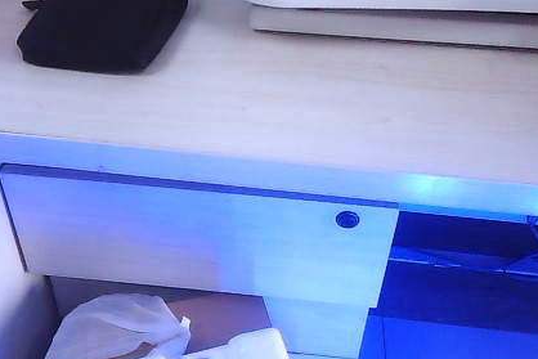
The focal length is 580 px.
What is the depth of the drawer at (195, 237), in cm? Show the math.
Real span ≈ 38.7 cm
Edge pixels: (11, 218), (387, 258)
Span in the image = sqrt((387 - 11)^2 + (258 - 218)^2) = 378 px
Depth = focal length * real span / span in the image = 580 * 38.7 / 378 = 59.4 cm
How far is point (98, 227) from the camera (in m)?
0.60
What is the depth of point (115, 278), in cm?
65.2
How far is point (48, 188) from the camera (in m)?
0.57
